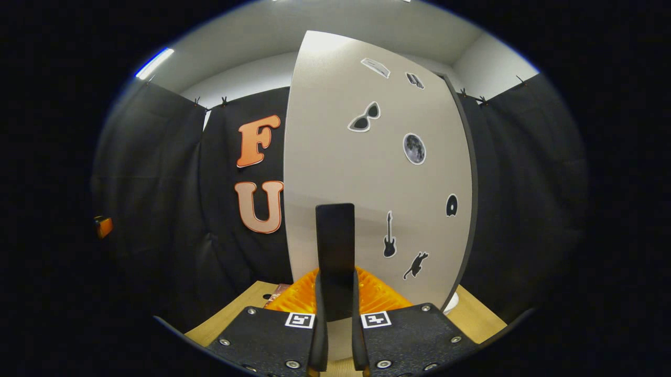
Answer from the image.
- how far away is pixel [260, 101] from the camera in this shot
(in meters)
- Approx. 0.712 m
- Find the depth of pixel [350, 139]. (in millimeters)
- Approx. 146 mm
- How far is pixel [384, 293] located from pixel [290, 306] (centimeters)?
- Approx. 6.4 cm
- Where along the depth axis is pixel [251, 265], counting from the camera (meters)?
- Approx. 0.756 m
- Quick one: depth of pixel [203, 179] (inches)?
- Approx. 30.0 in
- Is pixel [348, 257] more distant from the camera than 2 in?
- Yes
